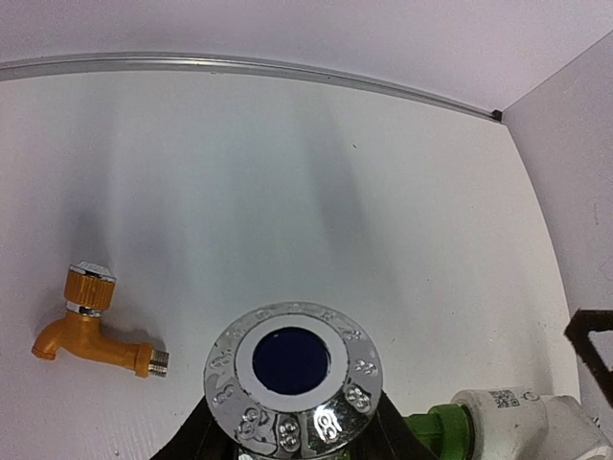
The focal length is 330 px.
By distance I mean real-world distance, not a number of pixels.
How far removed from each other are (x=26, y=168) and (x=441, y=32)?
1.795 ft

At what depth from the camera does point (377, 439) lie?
64 mm

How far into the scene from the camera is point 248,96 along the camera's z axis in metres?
0.35

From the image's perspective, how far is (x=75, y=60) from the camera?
0.29 m

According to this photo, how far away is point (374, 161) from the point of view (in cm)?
39.0

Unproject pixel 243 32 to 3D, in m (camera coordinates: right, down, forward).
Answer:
(-0.068, -0.237, 0.353)

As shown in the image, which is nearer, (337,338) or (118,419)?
(337,338)

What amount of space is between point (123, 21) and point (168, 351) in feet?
1.14

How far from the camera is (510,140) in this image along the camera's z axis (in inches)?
23.68

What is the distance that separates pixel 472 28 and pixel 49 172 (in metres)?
0.58

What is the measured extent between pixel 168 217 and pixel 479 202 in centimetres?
44.1

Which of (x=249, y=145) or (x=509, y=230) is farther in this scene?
(x=509, y=230)

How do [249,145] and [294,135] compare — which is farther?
[294,135]

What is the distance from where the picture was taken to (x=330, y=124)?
38.4 cm

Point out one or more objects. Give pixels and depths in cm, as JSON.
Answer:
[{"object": "metal strip", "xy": [238, 65], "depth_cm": 37.1}]

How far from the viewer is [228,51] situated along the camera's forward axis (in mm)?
377

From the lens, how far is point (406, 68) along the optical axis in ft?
1.55

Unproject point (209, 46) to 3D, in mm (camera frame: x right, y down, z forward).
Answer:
(-113, -224, 360)
